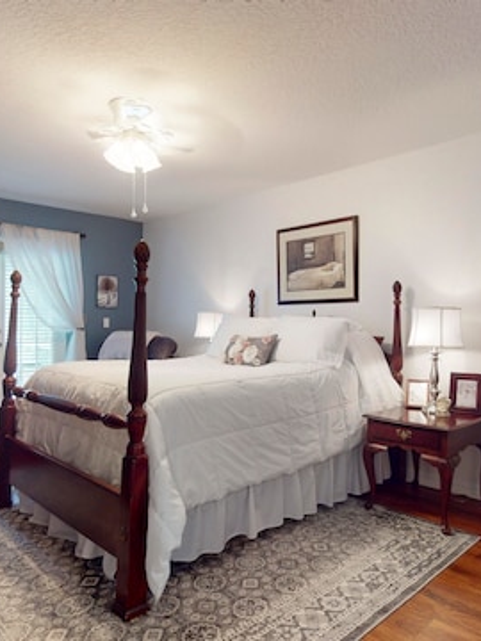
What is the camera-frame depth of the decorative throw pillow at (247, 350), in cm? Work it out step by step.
Opposite edges: (223, 351), (275, 350)
Real size across the line of sight: about 36.8 cm
Apparent size = sqrt((275 - 223)^2 + (351 - 350)^2) = 52 px
Focal length: about 480 px
Depth = focal length * real size / apparent size = 480 * 36.8 / 52 = 339.7 cm
